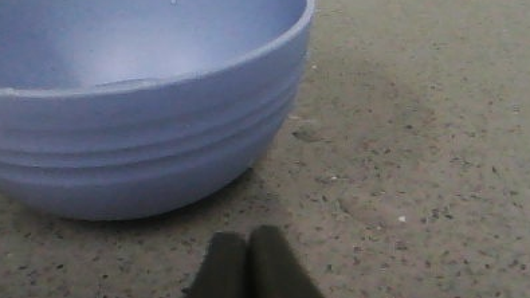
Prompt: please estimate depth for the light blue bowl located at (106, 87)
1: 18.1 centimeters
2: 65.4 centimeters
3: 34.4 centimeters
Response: 1

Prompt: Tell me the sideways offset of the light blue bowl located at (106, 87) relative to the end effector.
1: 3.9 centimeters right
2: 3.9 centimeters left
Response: 2

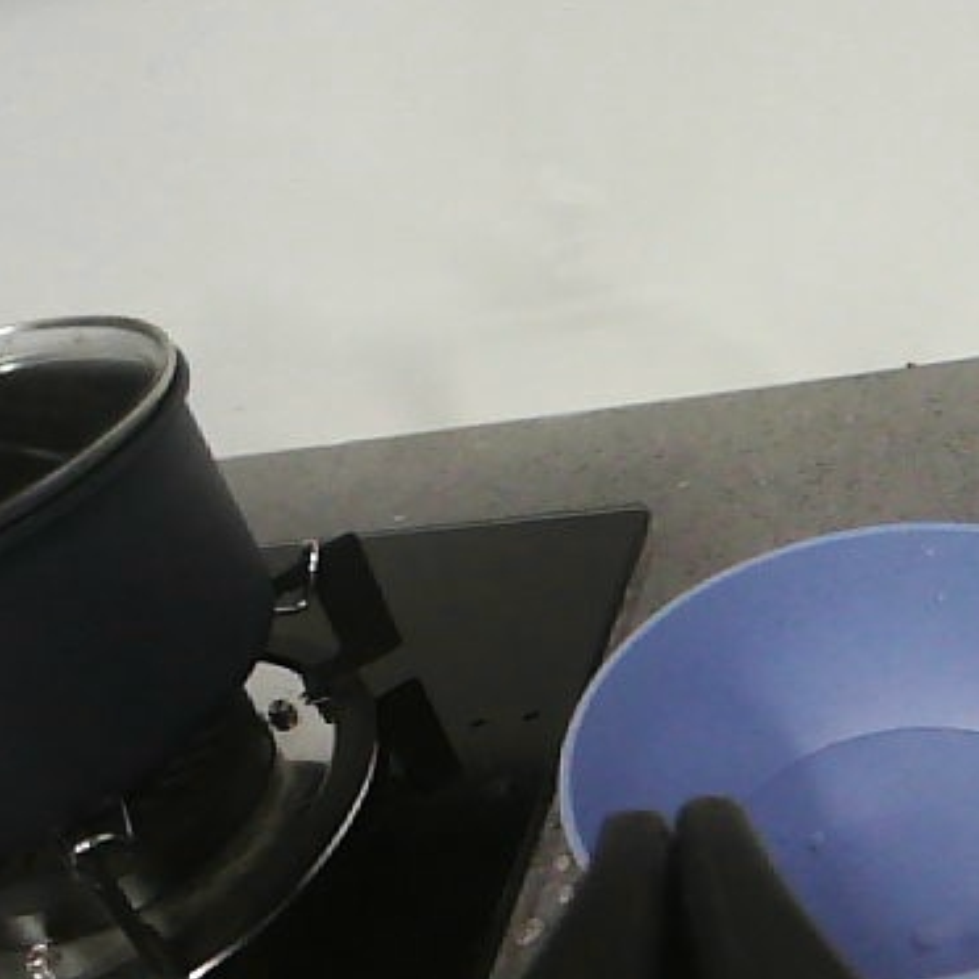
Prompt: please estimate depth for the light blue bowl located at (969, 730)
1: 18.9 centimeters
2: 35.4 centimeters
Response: 2

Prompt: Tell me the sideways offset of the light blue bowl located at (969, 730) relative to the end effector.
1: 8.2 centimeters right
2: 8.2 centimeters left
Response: 1

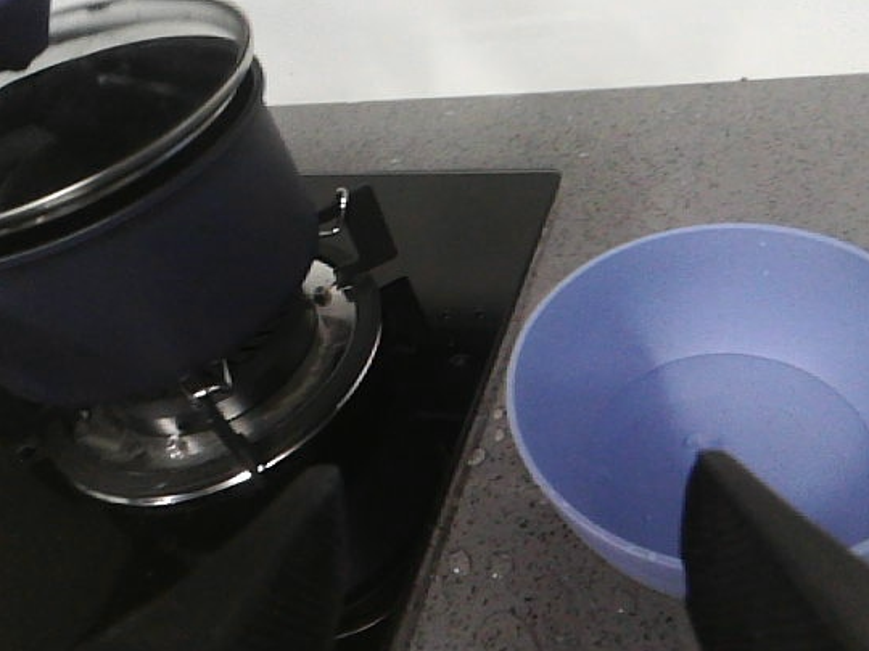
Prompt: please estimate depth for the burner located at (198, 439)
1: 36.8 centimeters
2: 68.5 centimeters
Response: 1

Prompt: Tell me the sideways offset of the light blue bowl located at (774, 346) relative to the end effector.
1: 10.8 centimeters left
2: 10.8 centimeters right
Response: 2

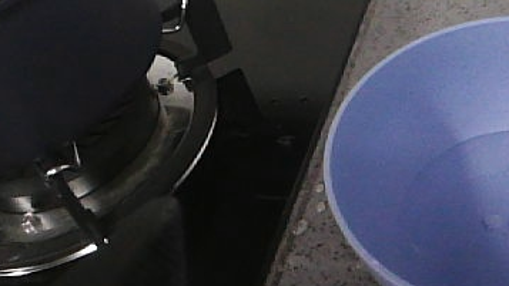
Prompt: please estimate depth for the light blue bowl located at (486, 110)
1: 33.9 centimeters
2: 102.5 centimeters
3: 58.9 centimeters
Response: 1

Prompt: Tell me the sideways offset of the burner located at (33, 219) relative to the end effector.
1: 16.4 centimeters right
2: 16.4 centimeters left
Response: 2

